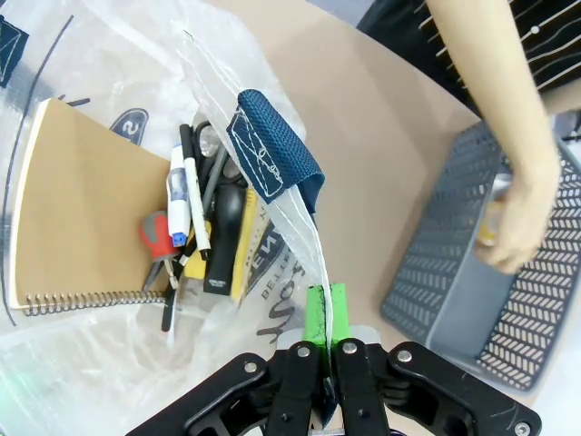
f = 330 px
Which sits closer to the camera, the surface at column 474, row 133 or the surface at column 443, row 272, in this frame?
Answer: surface at column 443, row 272
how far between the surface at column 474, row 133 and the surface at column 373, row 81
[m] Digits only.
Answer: 0.142
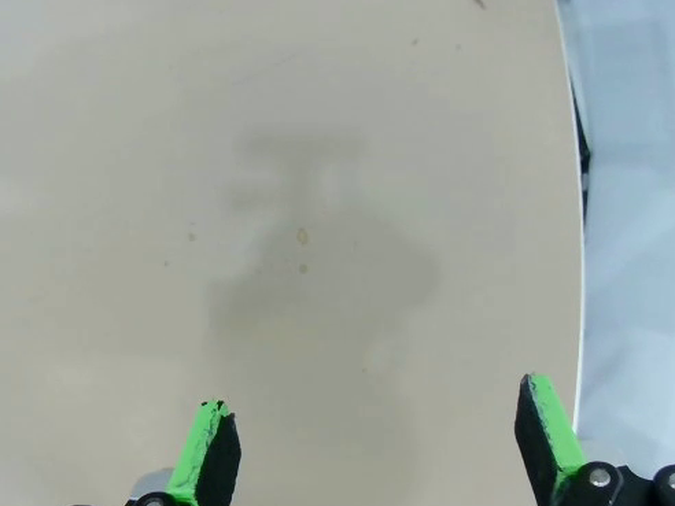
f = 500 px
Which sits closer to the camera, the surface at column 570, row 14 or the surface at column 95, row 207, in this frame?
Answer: surface at column 95, row 207
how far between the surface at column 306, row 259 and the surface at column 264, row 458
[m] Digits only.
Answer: 0.152
